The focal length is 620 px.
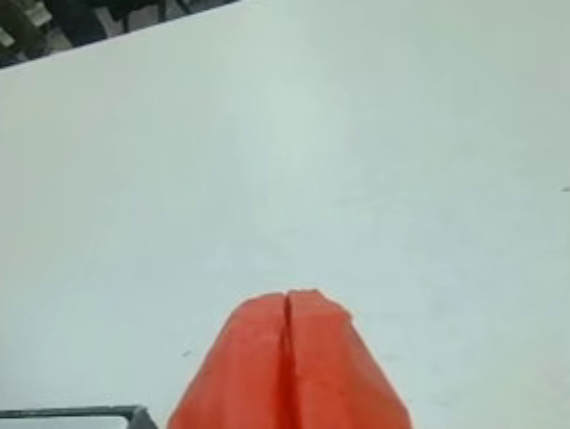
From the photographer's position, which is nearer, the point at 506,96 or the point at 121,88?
the point at 506,96

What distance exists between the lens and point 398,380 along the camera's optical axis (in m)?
0.176

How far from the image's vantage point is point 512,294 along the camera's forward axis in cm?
19.2

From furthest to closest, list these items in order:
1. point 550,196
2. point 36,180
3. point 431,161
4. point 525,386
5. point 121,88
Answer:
point 121,88 → point 36,180 → point 431,161 → point 550,196 → point 525,386

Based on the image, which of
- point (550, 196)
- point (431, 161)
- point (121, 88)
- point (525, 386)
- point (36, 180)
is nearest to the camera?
point (525, 386)

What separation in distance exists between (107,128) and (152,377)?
29.7cm

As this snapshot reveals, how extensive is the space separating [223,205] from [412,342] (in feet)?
0.485

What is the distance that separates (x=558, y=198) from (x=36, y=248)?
0.837 feet

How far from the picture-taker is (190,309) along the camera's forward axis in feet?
0.795

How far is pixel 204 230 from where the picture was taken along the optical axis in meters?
0.294

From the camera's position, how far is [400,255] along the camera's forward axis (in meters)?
0.229

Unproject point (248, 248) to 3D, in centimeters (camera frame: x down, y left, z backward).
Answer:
(1.5, 1.5, -26.7)

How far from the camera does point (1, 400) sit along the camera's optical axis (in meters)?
0.228

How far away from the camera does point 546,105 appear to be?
0.957 ft

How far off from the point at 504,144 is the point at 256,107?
6.98 inches

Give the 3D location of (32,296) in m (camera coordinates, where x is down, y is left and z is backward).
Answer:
(0.038, 0.119, -0.292)

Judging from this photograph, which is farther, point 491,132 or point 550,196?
point 491,132

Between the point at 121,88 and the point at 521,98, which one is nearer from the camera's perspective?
the point at 521,98

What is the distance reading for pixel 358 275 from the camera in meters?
0.227

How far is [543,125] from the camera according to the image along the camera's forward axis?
0.907 ft

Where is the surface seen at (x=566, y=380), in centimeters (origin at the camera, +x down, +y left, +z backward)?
(4.3, -7.4, -15.8)

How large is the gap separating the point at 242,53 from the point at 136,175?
0.596 feet

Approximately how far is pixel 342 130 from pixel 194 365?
0.170m
